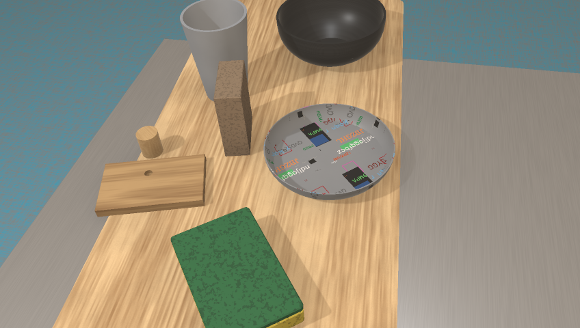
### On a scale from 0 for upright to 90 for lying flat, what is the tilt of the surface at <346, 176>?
90 degrees

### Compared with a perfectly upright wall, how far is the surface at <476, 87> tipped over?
90 degrees

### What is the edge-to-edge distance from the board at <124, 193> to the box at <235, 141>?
2.0 centimetres

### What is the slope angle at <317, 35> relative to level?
32 degrees

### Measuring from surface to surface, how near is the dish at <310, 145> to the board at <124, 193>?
6.3 centimetres

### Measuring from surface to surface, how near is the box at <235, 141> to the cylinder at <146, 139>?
6.8 centimetres

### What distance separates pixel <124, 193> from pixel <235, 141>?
12.1 centimetres

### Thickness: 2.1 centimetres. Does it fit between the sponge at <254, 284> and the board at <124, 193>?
yep

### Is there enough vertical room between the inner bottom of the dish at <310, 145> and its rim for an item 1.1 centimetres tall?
yep

